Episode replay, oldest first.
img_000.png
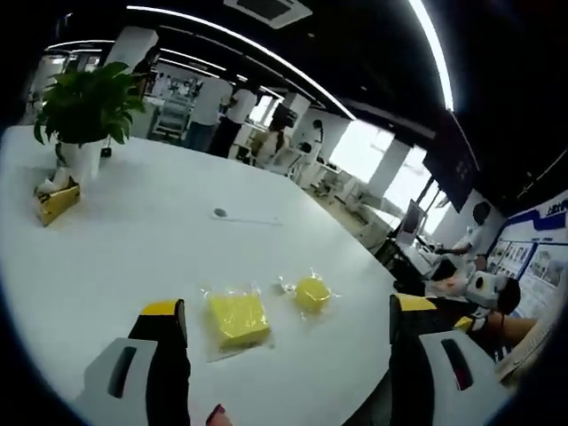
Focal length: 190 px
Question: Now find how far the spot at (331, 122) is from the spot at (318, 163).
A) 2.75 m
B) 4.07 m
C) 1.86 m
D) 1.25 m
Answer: A)

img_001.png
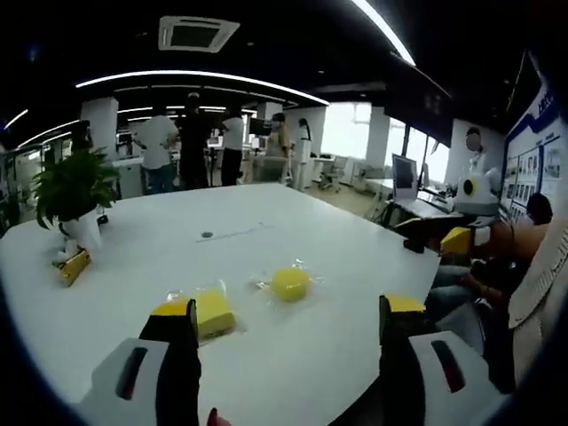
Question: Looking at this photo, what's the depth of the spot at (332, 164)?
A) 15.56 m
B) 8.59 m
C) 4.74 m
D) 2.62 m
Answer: C)

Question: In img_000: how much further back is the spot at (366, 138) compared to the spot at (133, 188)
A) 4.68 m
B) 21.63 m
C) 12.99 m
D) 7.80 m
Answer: A)

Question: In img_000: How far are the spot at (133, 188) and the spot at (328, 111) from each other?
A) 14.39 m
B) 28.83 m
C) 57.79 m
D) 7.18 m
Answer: D)

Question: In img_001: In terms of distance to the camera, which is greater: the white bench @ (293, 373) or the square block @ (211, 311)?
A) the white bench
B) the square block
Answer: B)

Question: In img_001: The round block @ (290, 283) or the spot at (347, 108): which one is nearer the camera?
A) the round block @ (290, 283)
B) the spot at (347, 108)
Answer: A)

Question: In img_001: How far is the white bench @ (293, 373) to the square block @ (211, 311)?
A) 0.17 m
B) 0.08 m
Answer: A)

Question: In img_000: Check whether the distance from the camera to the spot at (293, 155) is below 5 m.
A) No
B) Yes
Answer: B)

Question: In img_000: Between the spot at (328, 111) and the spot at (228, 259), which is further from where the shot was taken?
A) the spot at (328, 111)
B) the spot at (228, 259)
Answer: A)

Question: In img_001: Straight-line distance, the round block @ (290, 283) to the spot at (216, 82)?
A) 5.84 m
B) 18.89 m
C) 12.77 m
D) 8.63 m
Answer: A)

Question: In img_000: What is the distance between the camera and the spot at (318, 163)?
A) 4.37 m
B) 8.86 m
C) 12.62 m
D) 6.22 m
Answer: A)

